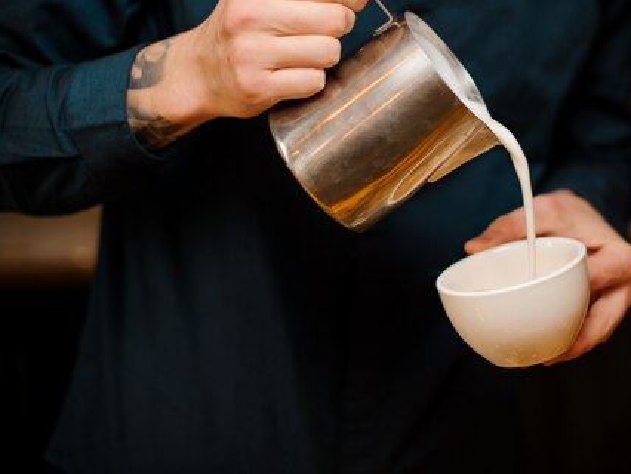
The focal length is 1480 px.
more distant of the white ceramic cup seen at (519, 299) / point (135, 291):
Point (135, 291).
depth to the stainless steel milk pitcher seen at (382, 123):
35.3 in.
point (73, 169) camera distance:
38.4 in.
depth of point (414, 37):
35.3 in.
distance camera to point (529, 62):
43.9 in.
